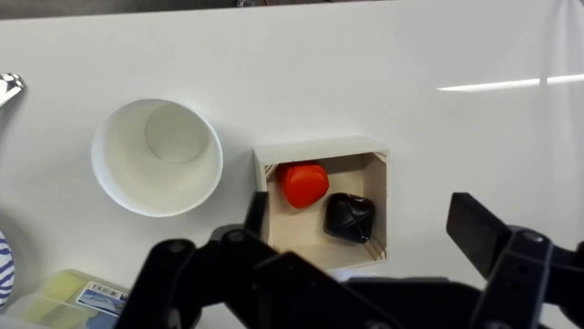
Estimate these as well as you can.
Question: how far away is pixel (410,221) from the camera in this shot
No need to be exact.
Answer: Approximately 43 centimeters.

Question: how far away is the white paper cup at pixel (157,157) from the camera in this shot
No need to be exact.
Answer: Approximately 34 centimeters.

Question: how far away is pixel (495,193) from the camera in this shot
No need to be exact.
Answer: Approximately 45 centimeters.

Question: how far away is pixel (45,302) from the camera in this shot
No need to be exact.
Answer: Approximately 31 centimeters.

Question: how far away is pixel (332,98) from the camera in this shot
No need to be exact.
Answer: Approximately 37 centimeters.

